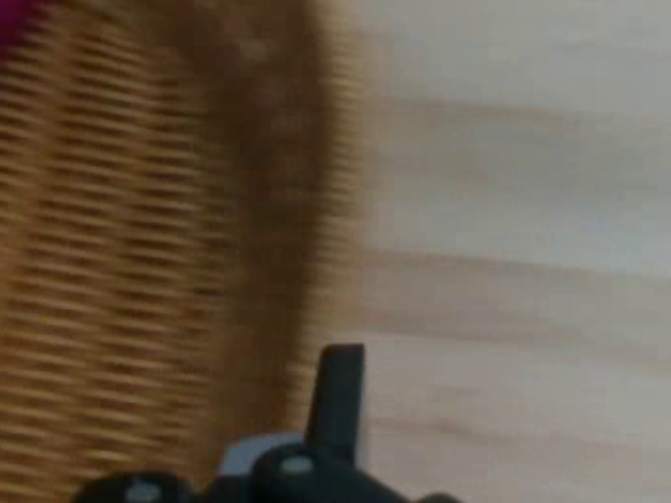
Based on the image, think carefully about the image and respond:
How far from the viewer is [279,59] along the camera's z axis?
315 mm

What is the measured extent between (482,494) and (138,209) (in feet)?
0.414

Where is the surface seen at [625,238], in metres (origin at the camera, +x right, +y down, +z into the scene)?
(0.083, -0.003, 0.331)

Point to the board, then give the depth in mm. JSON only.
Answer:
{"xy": [658, 151], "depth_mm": 335}

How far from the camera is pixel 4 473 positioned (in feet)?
1.077

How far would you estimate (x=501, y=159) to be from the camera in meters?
0.341

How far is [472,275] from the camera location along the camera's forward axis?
33.4 centimetres

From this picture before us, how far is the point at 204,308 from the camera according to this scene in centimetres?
33.2

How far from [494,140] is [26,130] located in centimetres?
13.8

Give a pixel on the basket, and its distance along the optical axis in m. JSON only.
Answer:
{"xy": [175, 267], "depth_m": 0.338}

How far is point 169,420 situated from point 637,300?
0.133 m

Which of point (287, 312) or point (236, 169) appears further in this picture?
point (236, 169)

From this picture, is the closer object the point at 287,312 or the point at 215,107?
the point at 287,312

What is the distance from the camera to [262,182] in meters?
0.330

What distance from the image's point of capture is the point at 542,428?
0.322m

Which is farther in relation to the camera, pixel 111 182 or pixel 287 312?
pixel 111 182

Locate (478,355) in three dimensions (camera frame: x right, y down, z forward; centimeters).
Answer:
(4.0, 2.9, 32.9)

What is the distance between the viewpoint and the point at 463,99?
34.7 centimetres

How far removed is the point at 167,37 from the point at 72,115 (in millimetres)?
36
